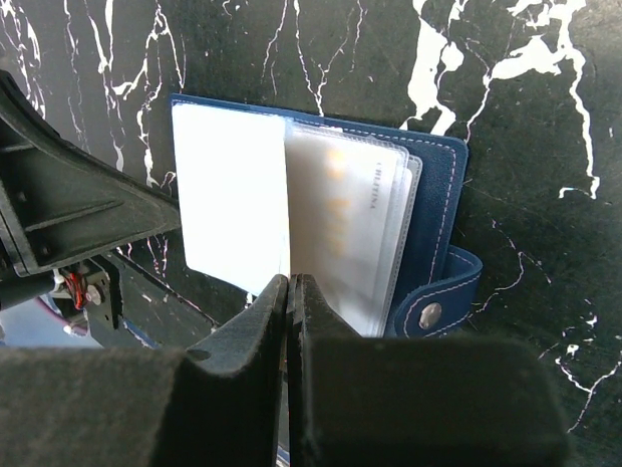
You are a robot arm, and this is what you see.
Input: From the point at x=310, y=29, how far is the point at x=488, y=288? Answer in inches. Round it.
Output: 5
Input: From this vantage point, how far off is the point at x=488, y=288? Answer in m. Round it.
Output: 0.15
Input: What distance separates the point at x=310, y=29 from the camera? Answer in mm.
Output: 160
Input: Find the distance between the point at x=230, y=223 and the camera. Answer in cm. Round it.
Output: 21
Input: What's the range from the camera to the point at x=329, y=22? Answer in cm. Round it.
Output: 15
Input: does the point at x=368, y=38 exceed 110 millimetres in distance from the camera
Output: Yep
